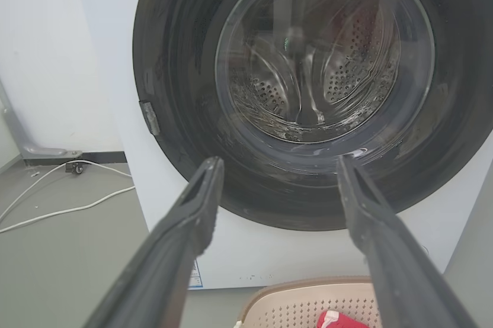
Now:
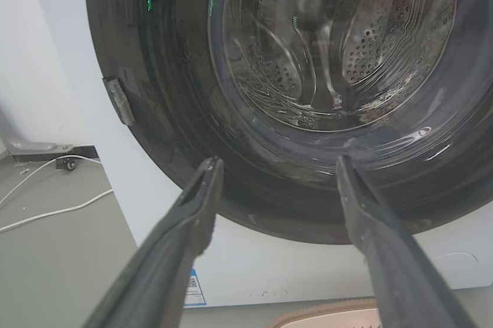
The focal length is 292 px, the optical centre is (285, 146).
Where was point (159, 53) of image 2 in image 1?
[180, 85]
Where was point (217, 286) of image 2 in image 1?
[213, 270]
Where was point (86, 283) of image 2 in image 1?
[97, 271]
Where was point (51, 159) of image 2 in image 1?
[61, 163]
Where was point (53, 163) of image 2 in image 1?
[63, 167]
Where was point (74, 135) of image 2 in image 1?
[84, 142]
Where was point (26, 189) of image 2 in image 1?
[38, 190]
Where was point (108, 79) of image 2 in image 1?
[143, 101]
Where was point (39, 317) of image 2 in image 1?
[56, 299]
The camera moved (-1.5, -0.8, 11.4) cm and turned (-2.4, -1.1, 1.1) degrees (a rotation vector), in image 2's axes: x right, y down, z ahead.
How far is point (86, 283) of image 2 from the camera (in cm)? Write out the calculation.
Match in image 1: (97, 271)
Lens distortion: too large to triangulate
Depth ≈ 61.6 cm
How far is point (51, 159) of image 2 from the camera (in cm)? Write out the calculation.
Match in image 1: (61, 163)
Lens distortion: too large to triangulate
Depth ≈ 102.0 cm
